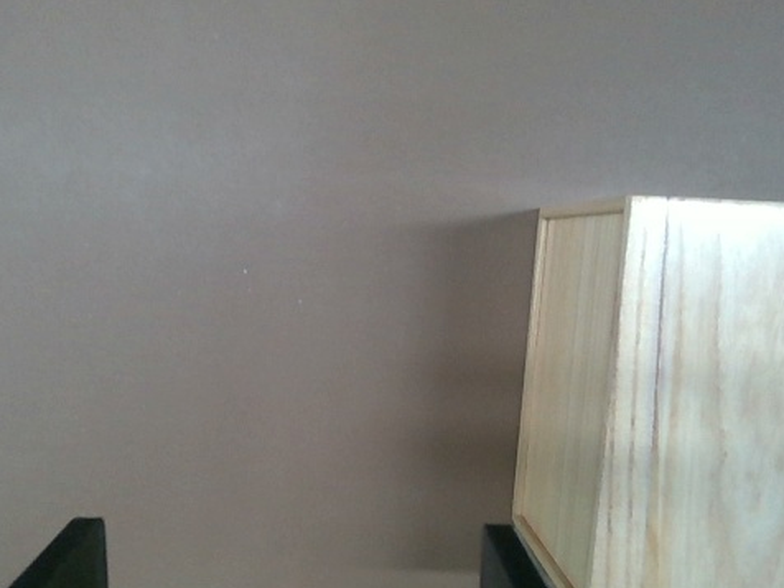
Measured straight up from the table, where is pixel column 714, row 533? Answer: It's 21.3 cm up.
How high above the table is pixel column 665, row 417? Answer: Its height is 21.4 cm.
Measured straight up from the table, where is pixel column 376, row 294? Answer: Its height is 0.0 cm.
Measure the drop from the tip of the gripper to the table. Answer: I'd estimate 52.9 cm.
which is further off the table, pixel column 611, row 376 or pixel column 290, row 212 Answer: It's pixel column 611, row 376.
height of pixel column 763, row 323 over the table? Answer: Its height is 21.3 cm.
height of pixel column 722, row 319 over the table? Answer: Its height is 21.3 cm.
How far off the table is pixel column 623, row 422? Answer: It's 21.4 cm up.
